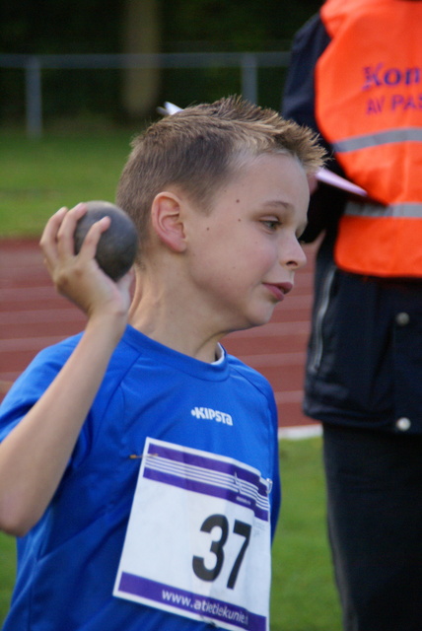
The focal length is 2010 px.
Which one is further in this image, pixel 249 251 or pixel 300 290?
pixel 300 290

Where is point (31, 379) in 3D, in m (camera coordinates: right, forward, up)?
(-0.30, 3.32, -0.10)

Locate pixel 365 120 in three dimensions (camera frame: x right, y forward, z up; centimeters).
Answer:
(42, 541, 52)

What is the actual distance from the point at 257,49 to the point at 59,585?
46339 mm

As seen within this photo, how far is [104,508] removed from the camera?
341cm

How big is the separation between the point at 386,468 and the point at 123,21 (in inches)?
1763

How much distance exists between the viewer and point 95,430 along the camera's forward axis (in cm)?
339

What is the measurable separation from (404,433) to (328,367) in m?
0.41

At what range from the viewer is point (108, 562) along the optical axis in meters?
3.42

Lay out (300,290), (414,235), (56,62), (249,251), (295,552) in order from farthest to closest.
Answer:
(56,62) → (300,290) → (295,552) → (414,235) → (249,251)

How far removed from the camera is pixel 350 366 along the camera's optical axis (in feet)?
17.6

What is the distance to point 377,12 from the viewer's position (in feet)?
17.9

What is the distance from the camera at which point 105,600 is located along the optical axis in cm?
339

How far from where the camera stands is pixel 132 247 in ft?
10.2

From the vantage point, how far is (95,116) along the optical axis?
1849 inches

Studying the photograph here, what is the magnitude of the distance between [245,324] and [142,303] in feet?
0.79

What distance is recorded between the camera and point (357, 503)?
5.44 m

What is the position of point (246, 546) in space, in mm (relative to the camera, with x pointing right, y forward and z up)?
(64, 3678, -423)

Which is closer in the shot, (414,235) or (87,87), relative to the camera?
(414,235)

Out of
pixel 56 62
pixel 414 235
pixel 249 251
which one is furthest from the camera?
pixel 56 62

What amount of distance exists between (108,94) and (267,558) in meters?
42.9

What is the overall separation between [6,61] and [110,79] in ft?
10.6

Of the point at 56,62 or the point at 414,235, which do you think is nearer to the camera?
the point at 414,235
